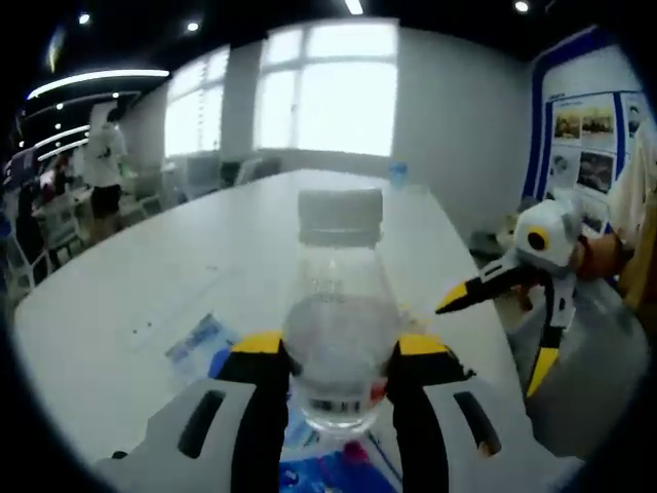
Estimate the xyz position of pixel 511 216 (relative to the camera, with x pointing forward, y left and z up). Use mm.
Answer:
(1707, -1790, 249)

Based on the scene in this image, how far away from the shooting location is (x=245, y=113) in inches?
91.51

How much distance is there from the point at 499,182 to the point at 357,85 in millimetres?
1826

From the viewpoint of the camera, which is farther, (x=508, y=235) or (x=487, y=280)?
(x=508, y=235)

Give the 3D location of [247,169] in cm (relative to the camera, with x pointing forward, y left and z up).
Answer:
(125.3, 56.9, 44.7)

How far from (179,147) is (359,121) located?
3142 mm

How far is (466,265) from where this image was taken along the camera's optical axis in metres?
0.515

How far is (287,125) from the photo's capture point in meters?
2.293

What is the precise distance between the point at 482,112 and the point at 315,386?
8.310 feet

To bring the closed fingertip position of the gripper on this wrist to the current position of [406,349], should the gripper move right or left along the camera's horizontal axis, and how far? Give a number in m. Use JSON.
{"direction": "right", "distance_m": 0.032}

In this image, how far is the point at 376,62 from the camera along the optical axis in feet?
5.667

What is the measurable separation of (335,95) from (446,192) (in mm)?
1591

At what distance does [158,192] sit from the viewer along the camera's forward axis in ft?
6.051

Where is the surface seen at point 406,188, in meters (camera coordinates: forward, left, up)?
(1.484, -0.491, 0.373)

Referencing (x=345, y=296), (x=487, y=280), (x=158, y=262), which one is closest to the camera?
(x=345, y=296)

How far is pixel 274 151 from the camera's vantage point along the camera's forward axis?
2.456 metres

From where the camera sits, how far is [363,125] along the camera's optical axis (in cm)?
207.3

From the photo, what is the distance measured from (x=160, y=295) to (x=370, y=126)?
2.286 meters

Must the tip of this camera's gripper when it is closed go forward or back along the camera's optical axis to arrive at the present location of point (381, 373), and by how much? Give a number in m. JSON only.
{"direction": "back", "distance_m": 0.044}

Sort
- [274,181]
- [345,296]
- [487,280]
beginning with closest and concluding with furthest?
[345,296] → [487,280] → [274,181]

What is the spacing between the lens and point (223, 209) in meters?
0.780

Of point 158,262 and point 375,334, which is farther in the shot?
point 158,262

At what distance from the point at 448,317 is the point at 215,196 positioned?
1074 mm

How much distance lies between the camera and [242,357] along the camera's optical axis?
77 mm

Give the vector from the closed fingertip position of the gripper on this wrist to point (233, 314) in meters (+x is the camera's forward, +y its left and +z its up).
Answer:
(0.187, 0.166, -0.070)

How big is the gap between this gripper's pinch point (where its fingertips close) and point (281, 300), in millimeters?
259
